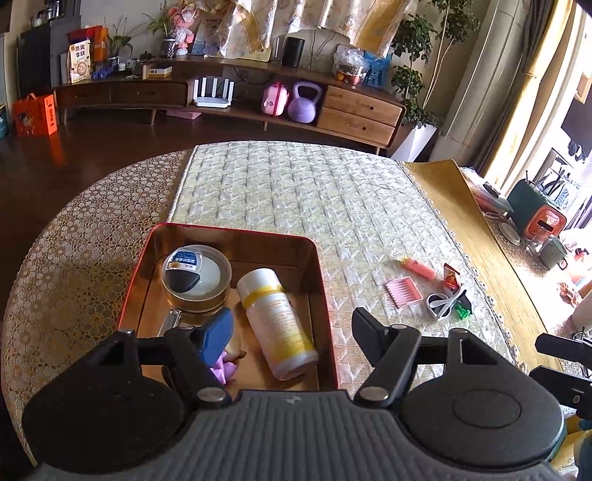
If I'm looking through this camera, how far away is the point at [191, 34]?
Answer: 137.7 cm
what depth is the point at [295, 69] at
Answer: 154.4 cm
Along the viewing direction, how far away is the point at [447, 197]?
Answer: 63.7 cm
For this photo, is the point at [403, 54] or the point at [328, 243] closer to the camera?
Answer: the point at [328, 243]
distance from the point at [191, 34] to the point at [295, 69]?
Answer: 77.4 cm
